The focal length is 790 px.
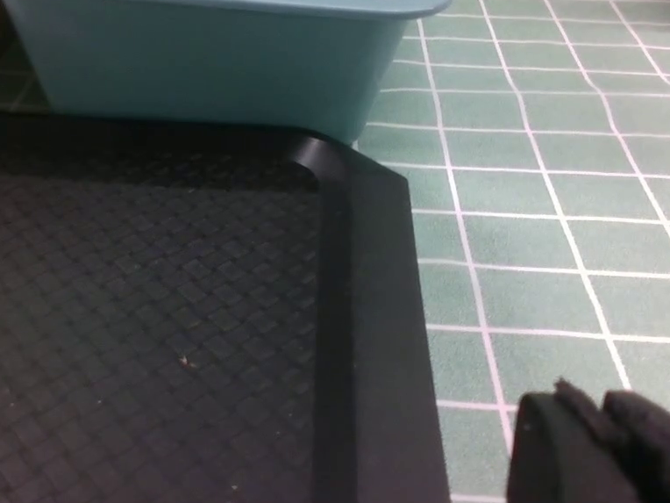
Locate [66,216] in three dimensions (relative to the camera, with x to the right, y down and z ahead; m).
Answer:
(-0.123, -0.016, 0.357)

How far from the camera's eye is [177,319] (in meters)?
0.310

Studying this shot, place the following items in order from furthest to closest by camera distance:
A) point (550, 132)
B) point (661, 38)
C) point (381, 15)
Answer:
point (661, 38) > point (550, 132) > point (381, 15)

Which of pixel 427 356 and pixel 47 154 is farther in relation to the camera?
pixel 47 154

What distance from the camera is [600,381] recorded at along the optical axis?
30.7cm

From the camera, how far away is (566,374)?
308mm

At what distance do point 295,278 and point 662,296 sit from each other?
0.156 meters

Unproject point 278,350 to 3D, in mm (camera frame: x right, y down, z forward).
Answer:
(-21, 38, 301)

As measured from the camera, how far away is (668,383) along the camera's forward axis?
0.308 metres

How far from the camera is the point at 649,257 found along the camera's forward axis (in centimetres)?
36.8

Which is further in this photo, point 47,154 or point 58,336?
point 47,154

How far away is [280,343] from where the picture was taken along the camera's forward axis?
0.303 m

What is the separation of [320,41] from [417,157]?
0.295ft

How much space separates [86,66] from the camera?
38.5 cm

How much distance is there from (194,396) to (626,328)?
175 millimetres

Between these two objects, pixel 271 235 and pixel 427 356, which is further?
pixel 271 235

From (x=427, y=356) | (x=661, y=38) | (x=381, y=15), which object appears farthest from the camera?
(x=661, y=38)

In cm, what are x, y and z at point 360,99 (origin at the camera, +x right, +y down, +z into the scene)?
(1.3, -7.6, 39.7)

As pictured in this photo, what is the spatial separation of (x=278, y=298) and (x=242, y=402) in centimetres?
5.6

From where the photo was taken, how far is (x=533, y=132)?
0.452 metres

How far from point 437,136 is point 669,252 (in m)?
0.135

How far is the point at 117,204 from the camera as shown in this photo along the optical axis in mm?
367

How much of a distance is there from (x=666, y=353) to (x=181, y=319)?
19.0 centimetres
